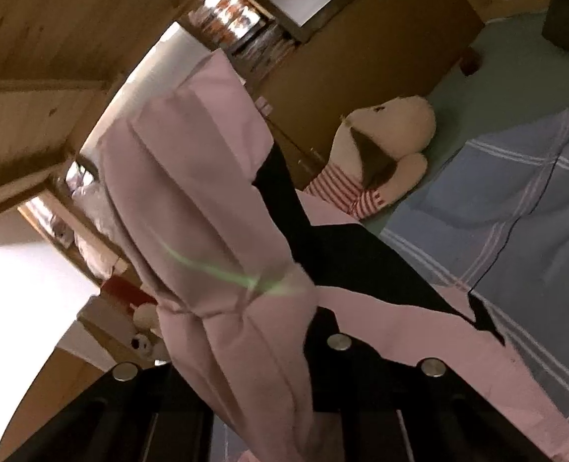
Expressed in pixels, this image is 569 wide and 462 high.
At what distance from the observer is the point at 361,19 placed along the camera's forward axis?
37.13 inches

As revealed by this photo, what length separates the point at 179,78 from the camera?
3.537ft

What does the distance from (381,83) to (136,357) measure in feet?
4.454

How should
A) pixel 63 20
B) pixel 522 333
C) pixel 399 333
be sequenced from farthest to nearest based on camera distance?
pixel 63 20 → pixel 522 333 → pixel 399 333

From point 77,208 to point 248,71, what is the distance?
968 millimetres

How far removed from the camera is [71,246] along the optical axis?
131.8 cm

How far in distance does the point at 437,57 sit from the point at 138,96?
125.8 cm

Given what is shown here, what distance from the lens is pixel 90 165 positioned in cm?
117.2

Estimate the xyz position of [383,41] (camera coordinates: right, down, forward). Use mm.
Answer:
(388, -720, 973)

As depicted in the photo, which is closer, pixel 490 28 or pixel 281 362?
pixel 281 362

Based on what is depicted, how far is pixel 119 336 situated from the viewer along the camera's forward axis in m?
0.929

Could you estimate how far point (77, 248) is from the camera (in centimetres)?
133.2

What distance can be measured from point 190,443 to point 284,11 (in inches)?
49.72

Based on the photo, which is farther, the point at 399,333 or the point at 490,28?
the point at 490,28

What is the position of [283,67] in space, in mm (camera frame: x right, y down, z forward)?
(-3, -600, 1022)

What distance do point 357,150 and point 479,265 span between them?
487mm

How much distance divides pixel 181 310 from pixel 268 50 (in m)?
1.392

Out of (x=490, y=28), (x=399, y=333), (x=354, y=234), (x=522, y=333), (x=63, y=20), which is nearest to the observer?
(x=399, y=333)

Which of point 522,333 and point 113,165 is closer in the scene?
point 113,165

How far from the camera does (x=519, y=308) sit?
33.2 cm

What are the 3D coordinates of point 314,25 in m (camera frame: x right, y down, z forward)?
(0.120, -0.775, 0.974)

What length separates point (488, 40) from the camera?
83.5 centimetres

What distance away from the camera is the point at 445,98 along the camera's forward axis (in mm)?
900
